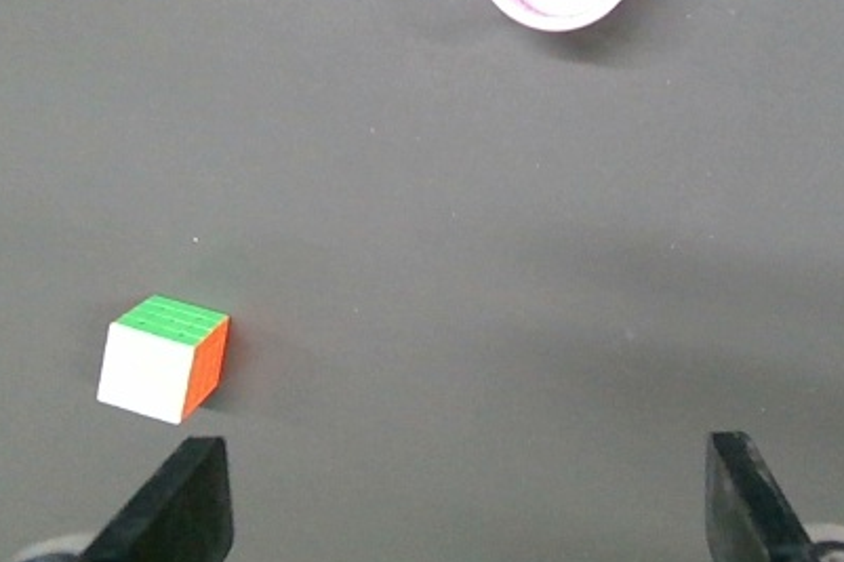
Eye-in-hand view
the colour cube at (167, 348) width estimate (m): 0.081
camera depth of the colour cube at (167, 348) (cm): 54.8
